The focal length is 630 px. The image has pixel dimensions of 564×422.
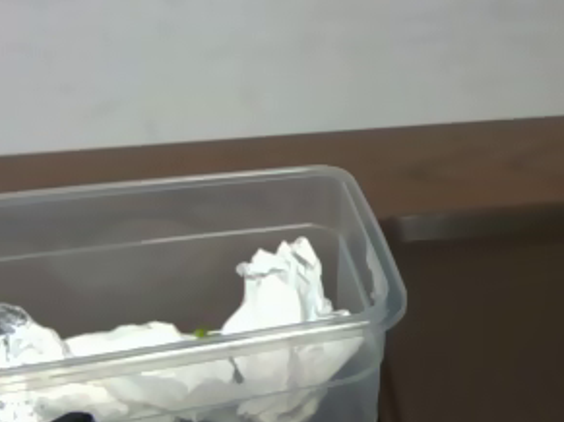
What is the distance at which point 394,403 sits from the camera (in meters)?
0.315

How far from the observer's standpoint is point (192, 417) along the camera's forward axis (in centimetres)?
27.4

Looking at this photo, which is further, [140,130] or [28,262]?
[140,130]

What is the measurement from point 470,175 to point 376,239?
0.928ft

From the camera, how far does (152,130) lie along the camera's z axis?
0.625 m

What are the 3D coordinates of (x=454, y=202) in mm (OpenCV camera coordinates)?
(139, -7, 493)

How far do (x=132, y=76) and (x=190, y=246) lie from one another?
0.300 metres

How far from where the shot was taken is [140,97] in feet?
2.002

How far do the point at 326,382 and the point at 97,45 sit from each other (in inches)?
16.94

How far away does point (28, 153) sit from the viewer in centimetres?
62.5

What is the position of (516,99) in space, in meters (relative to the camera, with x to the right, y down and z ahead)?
(0.244, -0.117, 0.627)

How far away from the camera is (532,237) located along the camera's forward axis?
441 mm

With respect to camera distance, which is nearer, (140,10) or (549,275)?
(549,275)

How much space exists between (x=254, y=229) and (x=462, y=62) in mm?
359

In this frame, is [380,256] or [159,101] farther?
[159,101]

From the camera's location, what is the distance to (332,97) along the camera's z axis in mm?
618

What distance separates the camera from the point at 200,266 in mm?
354

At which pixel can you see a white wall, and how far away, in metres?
(351, 8), 0.580 metres
